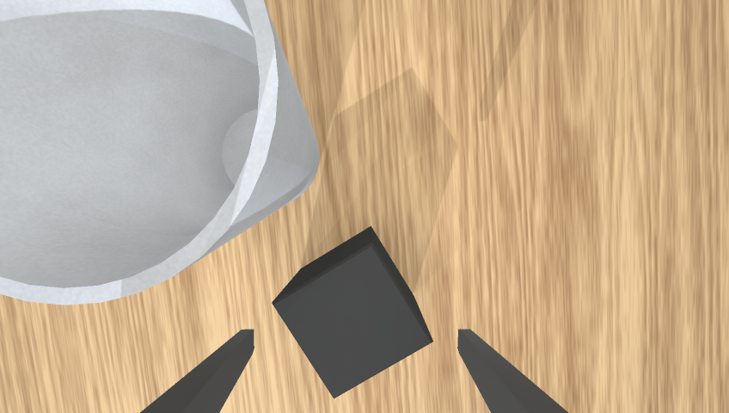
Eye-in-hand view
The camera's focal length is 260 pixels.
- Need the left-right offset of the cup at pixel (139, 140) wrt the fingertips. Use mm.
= left: 76
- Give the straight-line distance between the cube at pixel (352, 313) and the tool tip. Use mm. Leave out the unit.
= 9
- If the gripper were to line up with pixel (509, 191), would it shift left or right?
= right
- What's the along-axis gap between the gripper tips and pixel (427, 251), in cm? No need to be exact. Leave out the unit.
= 5
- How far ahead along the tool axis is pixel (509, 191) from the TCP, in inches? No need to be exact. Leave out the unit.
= 2
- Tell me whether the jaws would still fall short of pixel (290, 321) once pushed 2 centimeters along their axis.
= No.
